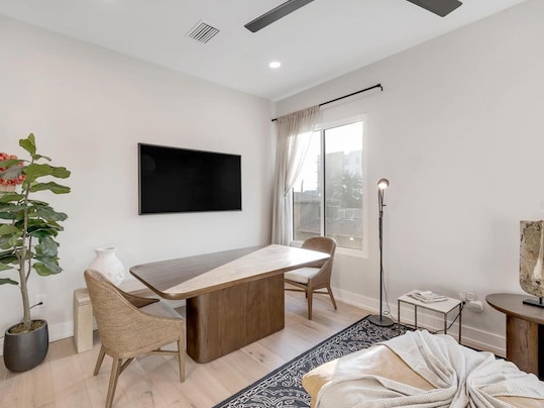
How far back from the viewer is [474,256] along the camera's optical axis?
2653 mm

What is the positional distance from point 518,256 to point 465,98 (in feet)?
4.80

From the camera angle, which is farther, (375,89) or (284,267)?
(375,89)

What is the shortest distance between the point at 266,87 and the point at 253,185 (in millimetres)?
1434

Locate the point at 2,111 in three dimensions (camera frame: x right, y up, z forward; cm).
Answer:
(-236, 81, 223)

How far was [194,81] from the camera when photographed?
350 cm

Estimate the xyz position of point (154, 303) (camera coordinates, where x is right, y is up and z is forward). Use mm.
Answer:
(-972, -822, 2197)

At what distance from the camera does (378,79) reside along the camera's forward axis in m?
3.29

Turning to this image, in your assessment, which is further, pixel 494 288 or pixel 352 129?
pixel 352 129

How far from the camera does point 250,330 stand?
2563 millimetres

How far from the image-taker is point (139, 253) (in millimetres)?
3018

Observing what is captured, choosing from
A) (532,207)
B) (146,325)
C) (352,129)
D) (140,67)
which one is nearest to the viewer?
(146,325)

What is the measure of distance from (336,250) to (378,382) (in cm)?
259

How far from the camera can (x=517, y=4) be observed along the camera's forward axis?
2.43 meters

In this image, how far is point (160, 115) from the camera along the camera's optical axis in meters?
3.19

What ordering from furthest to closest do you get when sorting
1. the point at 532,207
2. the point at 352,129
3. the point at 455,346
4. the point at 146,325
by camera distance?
the point at 352,129
the point at 532,207
the point at 146,325
the point at 455,346

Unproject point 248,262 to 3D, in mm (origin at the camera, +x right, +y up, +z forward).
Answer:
(-233, -561, 2634)

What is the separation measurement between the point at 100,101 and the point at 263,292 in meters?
2.58

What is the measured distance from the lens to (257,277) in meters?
2.21

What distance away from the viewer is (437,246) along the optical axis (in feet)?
9.47

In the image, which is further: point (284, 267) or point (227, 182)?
point (227, 182)

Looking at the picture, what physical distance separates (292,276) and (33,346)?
2.41 meters

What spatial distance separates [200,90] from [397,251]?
312cm
